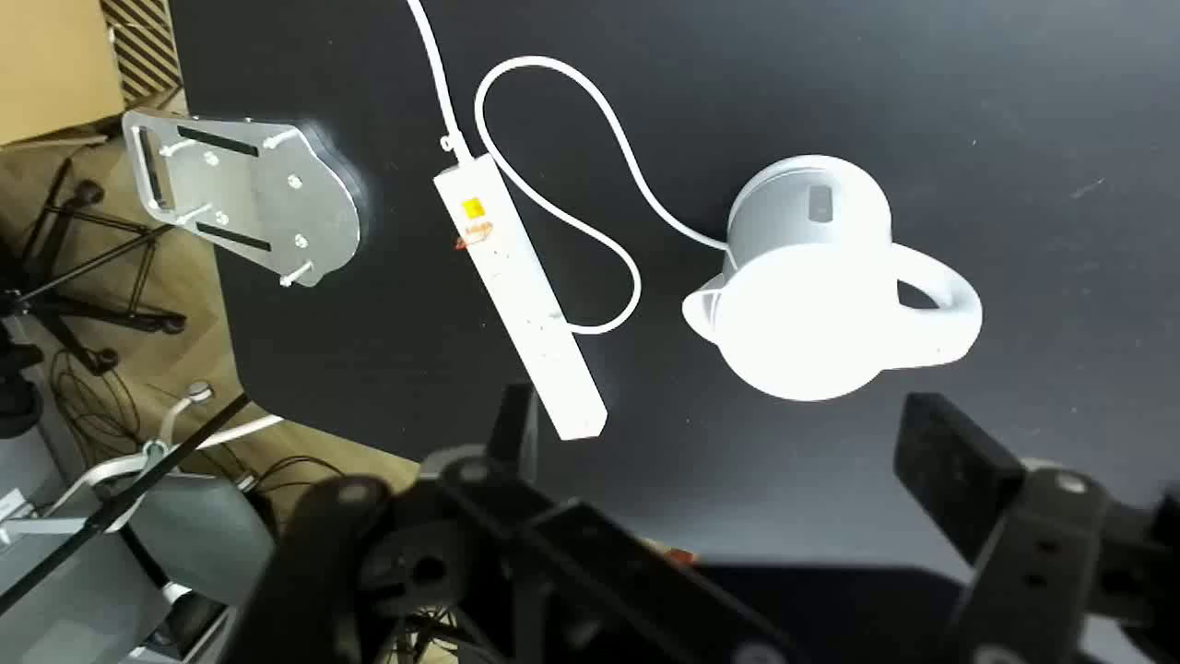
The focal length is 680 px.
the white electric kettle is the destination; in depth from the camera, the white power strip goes closer
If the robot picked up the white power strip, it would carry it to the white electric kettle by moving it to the right in the frame.
